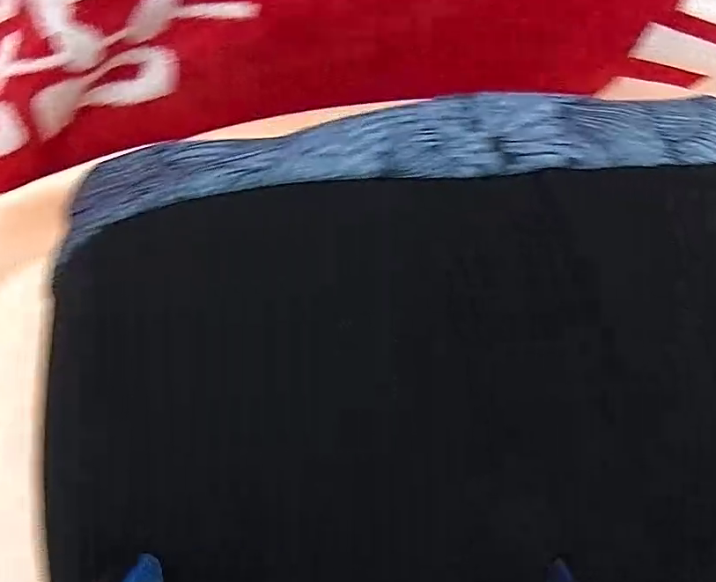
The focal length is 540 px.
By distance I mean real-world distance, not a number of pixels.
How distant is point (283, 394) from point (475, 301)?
62 millimetres

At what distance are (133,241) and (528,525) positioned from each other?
14.9 centimetres

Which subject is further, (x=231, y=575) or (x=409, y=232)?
(x=409, y=232)

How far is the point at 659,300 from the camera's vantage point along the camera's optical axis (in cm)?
15.9

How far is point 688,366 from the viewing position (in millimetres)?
149

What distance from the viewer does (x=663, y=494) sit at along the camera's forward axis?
5.12 inches

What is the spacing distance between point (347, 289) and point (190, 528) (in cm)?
8.1

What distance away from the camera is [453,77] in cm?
22.9

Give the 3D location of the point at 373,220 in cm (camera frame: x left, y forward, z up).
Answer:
(-0.5, 17.2, 2.3)

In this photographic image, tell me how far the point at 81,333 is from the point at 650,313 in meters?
0.182

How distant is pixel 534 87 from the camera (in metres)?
0.236

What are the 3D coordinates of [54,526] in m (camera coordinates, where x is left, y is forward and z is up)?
(0.090, 0.131, -0.065)

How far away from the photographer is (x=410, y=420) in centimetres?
14.3

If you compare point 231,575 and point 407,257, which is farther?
point 407,257

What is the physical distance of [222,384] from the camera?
0.148m

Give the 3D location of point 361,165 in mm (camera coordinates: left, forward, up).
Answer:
(-1, 181, 43)

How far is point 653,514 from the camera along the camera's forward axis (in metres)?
0.127

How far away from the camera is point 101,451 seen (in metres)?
0.138

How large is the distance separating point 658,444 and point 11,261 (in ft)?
0.911

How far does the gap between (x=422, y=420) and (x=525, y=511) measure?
37mm
